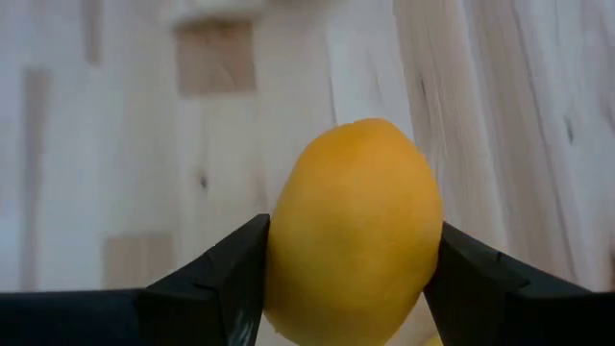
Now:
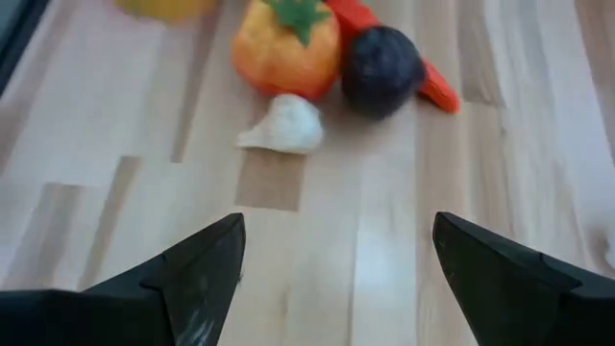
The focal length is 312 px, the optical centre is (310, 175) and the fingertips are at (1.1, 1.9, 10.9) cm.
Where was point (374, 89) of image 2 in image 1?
out of view
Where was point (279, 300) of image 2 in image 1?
[256, 193]
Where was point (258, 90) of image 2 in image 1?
out of view
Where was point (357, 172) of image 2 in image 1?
[321, 28]
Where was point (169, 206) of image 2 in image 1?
[100, 115]
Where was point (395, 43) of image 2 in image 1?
out of view
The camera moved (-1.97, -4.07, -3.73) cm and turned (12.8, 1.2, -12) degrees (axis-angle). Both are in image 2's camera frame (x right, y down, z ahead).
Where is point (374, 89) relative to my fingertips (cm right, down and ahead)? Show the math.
Match in image 1: out of view, so can't triangulate
Depth by eye ≈ 20.8 cm
Right of the camera = (x - centre x) · depth / focal length = (374 - 310) · 20.8 / 312 = 4.3 cm
Down from the camera = (y - centre y) · depth / focal length = (89 - 175) · 20.8 / 312 = -5.7 cm
From the fingertips = (right, down, depth) - fingertips = (4.3, -5.7, 20.8) - (1.1, 1.9, 10.9) = (3.2, -7.6, 9.9) cm
Would closing now pinch that exact spot? no
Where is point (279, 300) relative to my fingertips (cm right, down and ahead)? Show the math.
Match in image 1: (256, 193)
Lens distortion: small
Without the rotation = (256, 193) rotated by (-12.8, -1.2, 12) degrees = (237, 252)
Shift in y = 252 - 300 = -48 px
Pixels from centre = 252 - 175 = 77 px
Depth = (focal length · move down - pixels from centre · move ahead) / shift = (312 · (-4.07) - 77 · (-3.73)) / (-48) = (-1269.84 - (-287.21)) / (-48) = -982.63 / (-48) = 20.5 cm
Right of the camera = (x - centre x) · depth / focal length = (279 - 310) · 20.5 / 312 = -2.0 cm
Down from the camera = (y - centre y) · depth / focal length = (300 - 175) · 20.5 / 312 = 8.2 cm
From the fingertips = (right, down, depth) - fingertips = (-2.0, 8.2, 20.5) - (1.1, 1.9, 10.9) = (-3.1, 6.3, 9.6) cm
Would closing now pinch that exact spot? no
